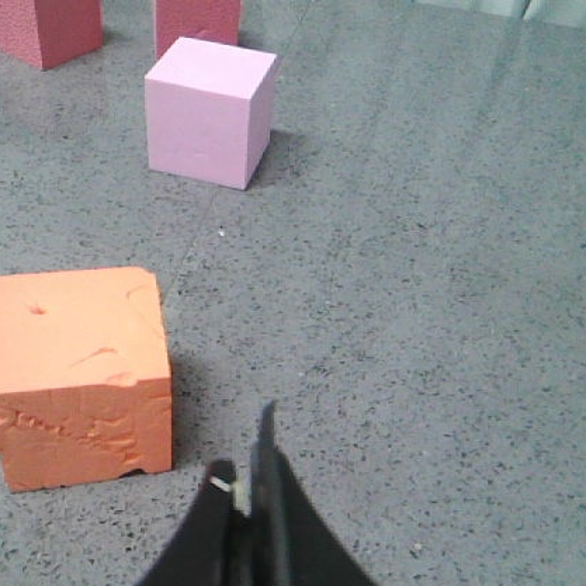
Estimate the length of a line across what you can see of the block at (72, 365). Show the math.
Real size ~ 8.2 cm
Opposite edges: (62, 272), (85, 481)
Size in the image = sqrt((85 - 62)**2 + (481 - 272)**2) = 210 px
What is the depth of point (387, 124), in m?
0.492
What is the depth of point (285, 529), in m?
0.088
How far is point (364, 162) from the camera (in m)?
0.455
